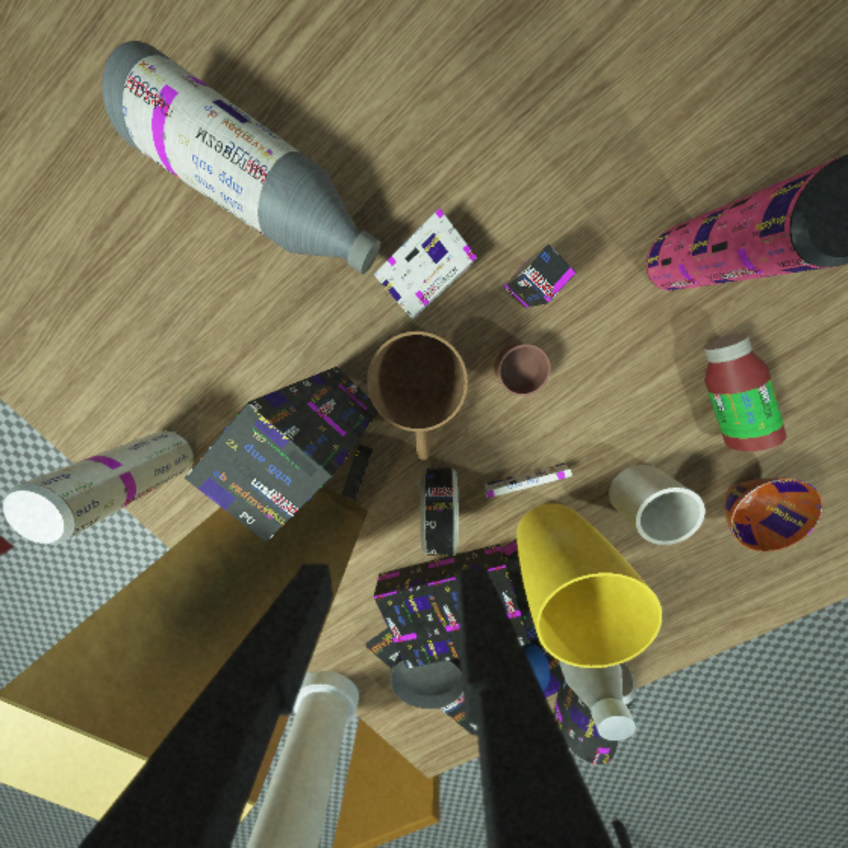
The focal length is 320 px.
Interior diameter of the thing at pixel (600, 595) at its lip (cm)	9
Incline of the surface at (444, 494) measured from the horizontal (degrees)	51
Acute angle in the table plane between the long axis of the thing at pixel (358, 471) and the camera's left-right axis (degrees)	70
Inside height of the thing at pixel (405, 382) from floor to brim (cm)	8
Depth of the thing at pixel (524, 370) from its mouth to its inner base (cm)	3
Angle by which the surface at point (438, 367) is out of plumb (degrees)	90
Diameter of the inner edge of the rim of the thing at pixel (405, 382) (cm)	7
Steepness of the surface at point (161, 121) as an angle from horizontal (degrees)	12
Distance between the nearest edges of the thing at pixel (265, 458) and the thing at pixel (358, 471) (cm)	1
